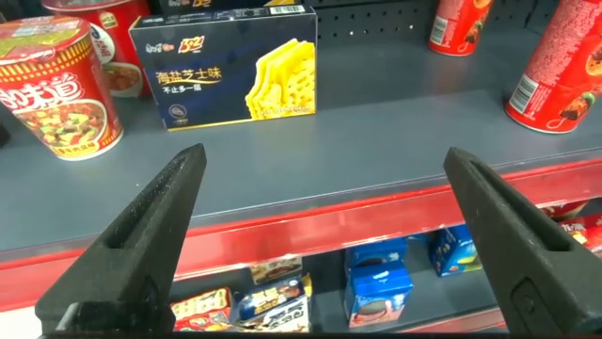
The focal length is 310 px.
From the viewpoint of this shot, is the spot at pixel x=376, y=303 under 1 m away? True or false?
true
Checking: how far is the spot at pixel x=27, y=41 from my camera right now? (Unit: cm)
around 23.6 cm
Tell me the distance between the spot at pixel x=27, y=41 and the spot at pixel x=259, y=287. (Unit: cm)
around 39.2 cm
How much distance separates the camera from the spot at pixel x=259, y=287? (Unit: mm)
around 473 mm
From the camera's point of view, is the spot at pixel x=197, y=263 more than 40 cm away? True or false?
false
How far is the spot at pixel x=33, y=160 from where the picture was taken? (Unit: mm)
around 293 mm
